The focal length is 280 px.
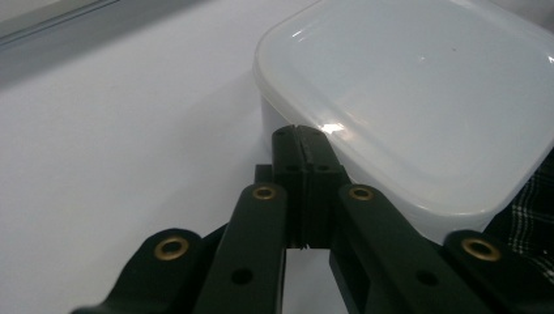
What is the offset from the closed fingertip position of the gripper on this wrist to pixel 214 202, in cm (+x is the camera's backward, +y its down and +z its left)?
(-4.2, 2.2, 4.3)

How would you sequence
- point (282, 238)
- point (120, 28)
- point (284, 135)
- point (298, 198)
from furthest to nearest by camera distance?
point (120, 28)
point (284, 135)
point (298, 198)
point (282, 238)

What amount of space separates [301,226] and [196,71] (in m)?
0.153

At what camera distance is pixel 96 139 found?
0.169m

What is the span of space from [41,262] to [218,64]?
15.4cm

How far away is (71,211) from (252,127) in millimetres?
108

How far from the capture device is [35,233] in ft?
0.461

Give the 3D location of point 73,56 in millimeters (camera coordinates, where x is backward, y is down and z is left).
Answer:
(-202, -72, 146)

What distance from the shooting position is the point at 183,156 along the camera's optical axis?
0.545 feet

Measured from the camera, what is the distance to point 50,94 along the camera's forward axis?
18.4cm

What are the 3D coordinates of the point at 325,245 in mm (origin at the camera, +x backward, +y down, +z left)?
(-89, 27, -15)

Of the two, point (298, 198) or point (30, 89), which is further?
point (30, 89)

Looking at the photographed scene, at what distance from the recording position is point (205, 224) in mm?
147

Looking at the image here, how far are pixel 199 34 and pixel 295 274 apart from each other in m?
0.186

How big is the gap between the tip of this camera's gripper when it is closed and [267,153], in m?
0.061

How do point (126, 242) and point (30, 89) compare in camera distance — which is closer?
point (126, 242)

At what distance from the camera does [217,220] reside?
149 millimetres

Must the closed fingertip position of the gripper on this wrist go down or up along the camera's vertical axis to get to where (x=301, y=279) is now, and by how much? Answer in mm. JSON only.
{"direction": "down", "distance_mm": 57}

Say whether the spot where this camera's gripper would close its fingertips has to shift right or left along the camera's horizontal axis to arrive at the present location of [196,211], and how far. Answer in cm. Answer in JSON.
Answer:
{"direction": "left", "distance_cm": 5.3}

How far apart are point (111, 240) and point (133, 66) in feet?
0.404

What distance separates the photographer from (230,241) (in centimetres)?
6.2

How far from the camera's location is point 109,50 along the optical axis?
207 mm

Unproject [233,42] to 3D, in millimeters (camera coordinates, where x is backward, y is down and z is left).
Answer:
(-217, -88, 34)

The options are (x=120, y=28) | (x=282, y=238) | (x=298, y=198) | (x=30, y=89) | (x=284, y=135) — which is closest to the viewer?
(x=282, y=238)

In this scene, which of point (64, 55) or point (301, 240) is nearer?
point (301, 240)

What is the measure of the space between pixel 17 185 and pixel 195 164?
0.311ft

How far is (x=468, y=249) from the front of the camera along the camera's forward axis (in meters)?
0.062
